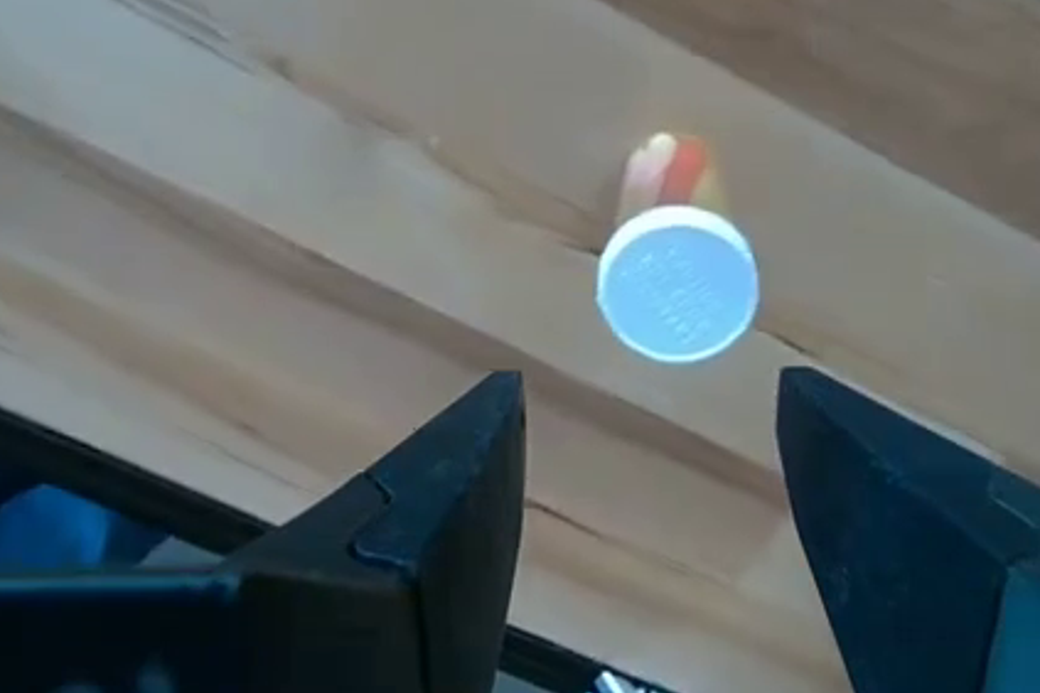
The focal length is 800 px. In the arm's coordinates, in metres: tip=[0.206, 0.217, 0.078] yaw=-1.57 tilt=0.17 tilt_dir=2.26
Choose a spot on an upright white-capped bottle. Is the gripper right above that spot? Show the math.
Upright white-capped bottle: at (677, 283)
Where the gripper would land: (672, 323)
Gap right in the picture: about 0.000 m
Gap up in the picture: about 0.007 m
Picture right, in the arm's axes = (cos(yaw), sin(yaw)) = (cos(-1.57), sin(-1.57)) = (0.001, -1.000)
Picture up, in the arm's axes = (-sin(yaw), cos(yaw)) = (1.000, 0.001)
Move = gap right * picture right + gap up * picture up = 0.000 * (0.001, -1.000) + 0.007 * (1.000, 0.001) = (0.007, 0.000) m
Target = tip + move = (0.206, 0.217) + (0.007, 0.000) = (0.213, 0.217) m
Distance to move = sqrt(0.007^2 + 0.000^2) = 0.007 m
Lined up (within 0.02 m)? 0.007 < 0.02, so yes
